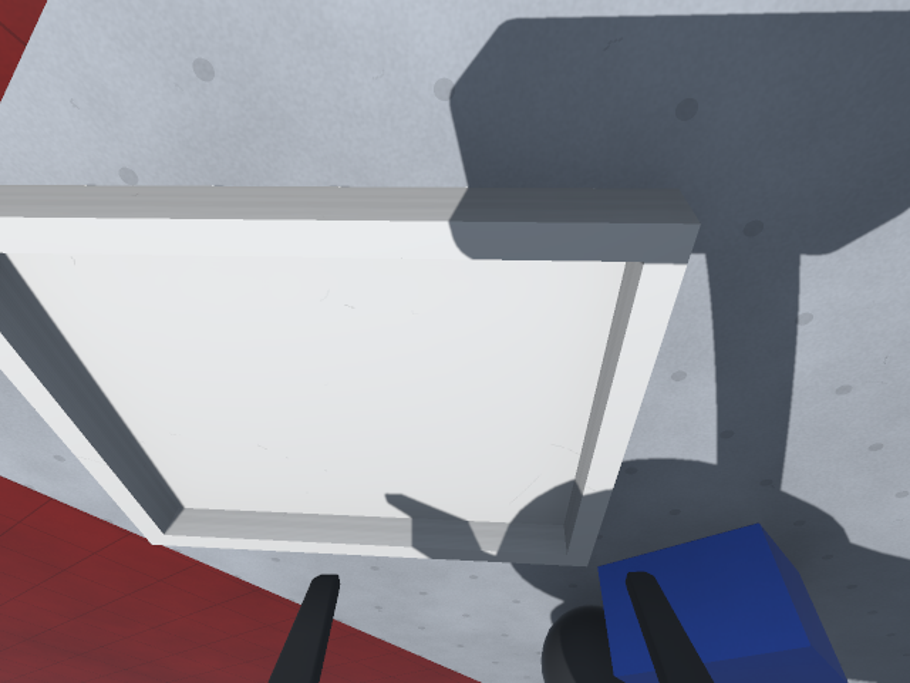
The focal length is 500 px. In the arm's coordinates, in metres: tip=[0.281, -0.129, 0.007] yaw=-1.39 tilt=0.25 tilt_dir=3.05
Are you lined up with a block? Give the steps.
Block: at (724, 612)
Going straight down, the gripper lands at: (485, 471)
Offset right in the image ≈ 0.068 m
Offset up in the image ≈ -0.034 m
Image right, in the arm's axes = (cos(yaw), sin(yaw)) = (cos(-1.39), sin(-1.39)) = (0.180, -0.984)
Image up, in the arm's axes = (-sin(yaw), cos(yaw)) = (0.984, 0.180)
Move = offset right · image right + offset up · image up = 0.068 · (0.180, -0.984) + (-0.034) · (0.984, 0.180) = (-0.021, -0.073) m
Target = tip + move = (0.281, -0.129) + (-0.021, -0.073) = (0.260, -0.202) m
Length of the move = √((-0.021)² + (-0.073)²) = 0.076 m
Lined up (within 0.02 m)? 0.076 ≥ 0.02, so no
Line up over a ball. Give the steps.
Ball: at (577, 648)
Going straight down, the gripper lands at: (485, 471)
Offset right in the image ≈ 0.034 m
Offset up in the image ≈ -0.074 m
Image right, in the arm's axes = (cos(yaw), sin(yaw)) = (cos(-1.39), sin(-1.39)) = (0.180, -0.984)
Image up, in the arm's axes = (-sin(yaw), cos(yaw)) = (0.984, 0.180)
Move = offset right · image right + offset up · image up = 0.034 · (0.180, -0.984) + (-0.074) · (0.984, 0.180) = (-0.067, -0.047) m
Target = tip + move = (0.281, -0.129) + (-0.067, -0.047) = (0.214, -0.176) m
Length of the move = √((-0.067)² + (-0.047)²) = 0.082 m
Lined up to begin with (within 0.02 m)? 0.082 ≥ 0.02, so no
